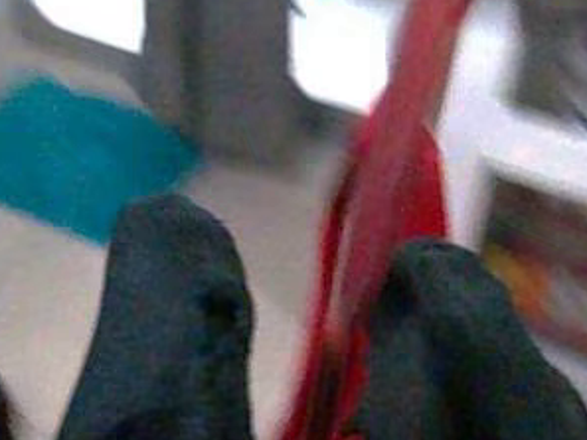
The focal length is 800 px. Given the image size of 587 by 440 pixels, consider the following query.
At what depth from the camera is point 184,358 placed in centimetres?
6.7

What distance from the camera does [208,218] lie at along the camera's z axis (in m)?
0.089

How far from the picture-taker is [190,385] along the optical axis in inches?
2.54

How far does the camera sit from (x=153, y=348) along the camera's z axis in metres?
0.067

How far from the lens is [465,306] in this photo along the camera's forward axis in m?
0.079

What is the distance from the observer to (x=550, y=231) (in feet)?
2.874

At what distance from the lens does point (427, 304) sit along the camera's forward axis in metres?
0.082
